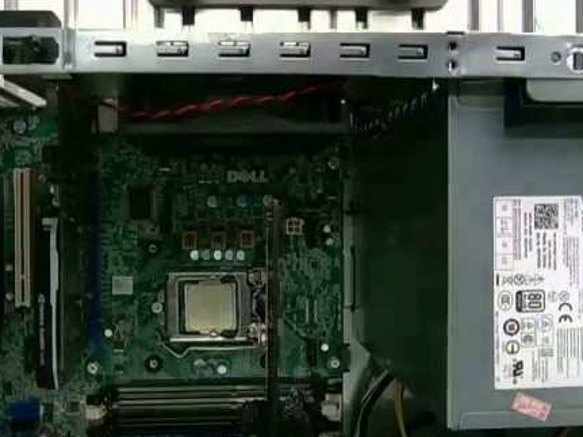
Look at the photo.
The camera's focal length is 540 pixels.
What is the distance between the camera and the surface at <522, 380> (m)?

Approximately 0.227 m

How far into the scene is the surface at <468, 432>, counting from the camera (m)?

Approximately 0.388 m

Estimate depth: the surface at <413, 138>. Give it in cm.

Approximately 25.7 cm

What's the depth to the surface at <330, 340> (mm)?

Approximately 362 mm

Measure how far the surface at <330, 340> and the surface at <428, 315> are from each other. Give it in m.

Approximately 0.129 m

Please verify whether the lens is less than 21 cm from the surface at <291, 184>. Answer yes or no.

No

